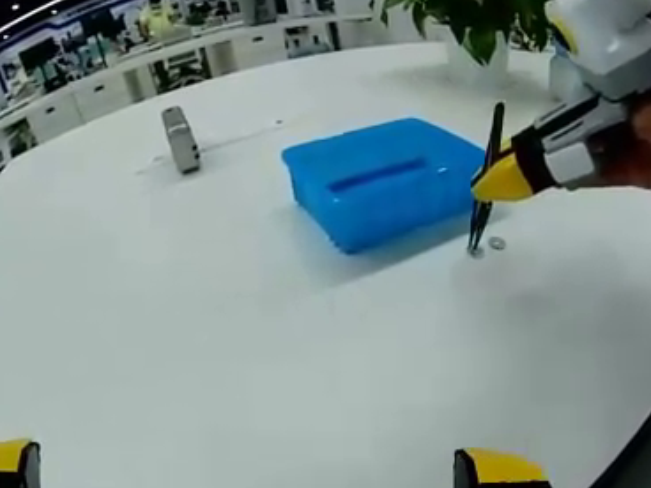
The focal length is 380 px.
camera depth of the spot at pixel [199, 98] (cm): 78.8
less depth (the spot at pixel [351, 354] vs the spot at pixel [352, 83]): spot at pixel [351, 354]
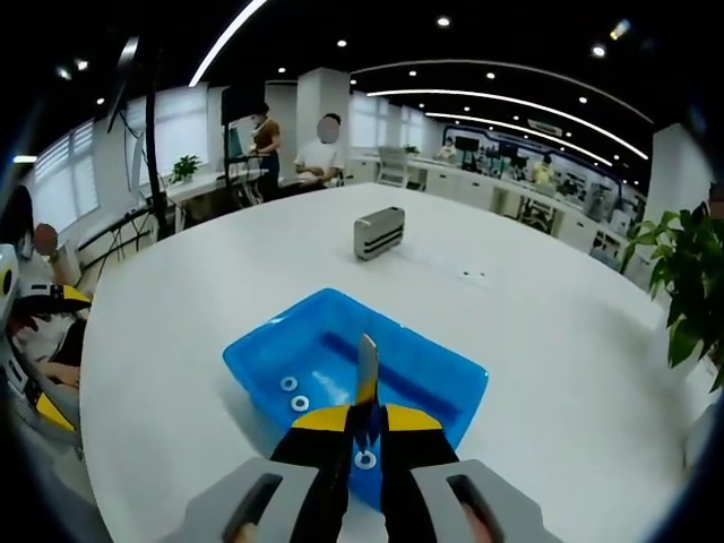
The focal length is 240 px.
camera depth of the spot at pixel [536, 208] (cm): 340.1
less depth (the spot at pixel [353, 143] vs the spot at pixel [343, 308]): spot at pixel [343, 308]
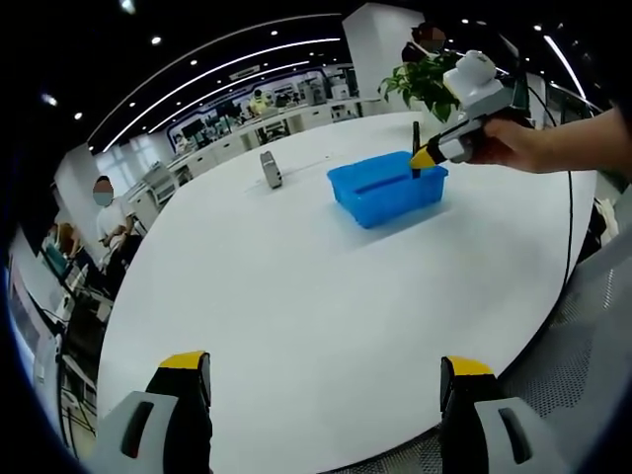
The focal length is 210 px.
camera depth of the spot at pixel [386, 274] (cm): 22.5
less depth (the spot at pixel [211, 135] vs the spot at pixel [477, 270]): spot at pixel [477, 270]
